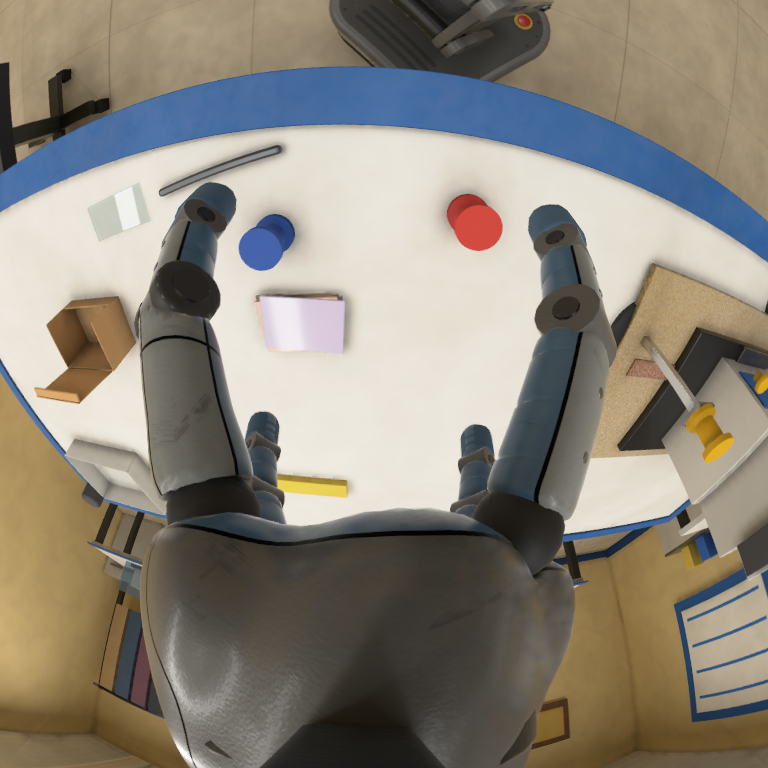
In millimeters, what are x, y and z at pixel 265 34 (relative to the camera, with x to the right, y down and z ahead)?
(-361, -1066, 591)

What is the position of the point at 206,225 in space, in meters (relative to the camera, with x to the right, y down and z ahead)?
(-0.043, -0.039, 0.069)

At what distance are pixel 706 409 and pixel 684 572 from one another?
12.864ft

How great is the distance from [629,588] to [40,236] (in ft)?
17.862

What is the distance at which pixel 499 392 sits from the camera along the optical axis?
56.8 centimetres

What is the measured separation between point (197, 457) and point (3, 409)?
3.474 m

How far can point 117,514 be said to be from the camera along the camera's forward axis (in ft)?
10.066

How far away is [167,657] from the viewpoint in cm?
2.7

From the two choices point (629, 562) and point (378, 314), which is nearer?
point (378, 314)

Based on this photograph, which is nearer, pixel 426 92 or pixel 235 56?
pixel 426 92

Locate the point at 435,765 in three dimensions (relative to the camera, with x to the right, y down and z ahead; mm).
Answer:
(3, 23, 11)

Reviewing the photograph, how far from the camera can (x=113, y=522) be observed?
2.967 m

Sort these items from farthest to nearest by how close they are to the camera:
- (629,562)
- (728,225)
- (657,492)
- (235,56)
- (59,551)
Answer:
1. (629,562)
2. (59,551)
3. (657,492)
4. (235,56)
5. (728,225)

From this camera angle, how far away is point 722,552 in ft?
1.242

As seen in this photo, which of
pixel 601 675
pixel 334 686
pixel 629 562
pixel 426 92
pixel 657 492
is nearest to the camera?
pixel 334 686

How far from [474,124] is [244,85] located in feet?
0.843

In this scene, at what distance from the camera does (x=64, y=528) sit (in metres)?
2.133

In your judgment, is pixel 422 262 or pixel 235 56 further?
pixel 235 56

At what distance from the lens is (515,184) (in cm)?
33.4

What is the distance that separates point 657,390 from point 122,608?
14.913 ft

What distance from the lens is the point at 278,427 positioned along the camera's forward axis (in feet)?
0.514

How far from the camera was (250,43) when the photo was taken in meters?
0.607

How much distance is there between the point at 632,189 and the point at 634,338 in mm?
247
